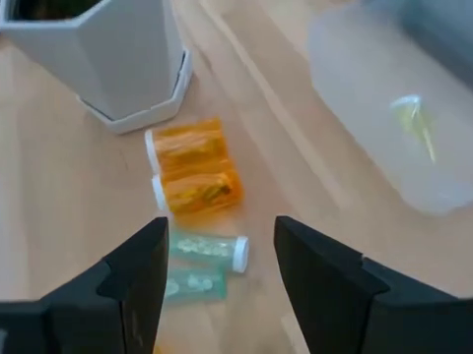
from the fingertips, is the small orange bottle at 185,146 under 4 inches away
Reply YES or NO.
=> NO
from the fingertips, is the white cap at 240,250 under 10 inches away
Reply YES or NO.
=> YES
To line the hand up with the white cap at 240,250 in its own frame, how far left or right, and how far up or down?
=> 0.9 inches to the right, then 3.1 inches down
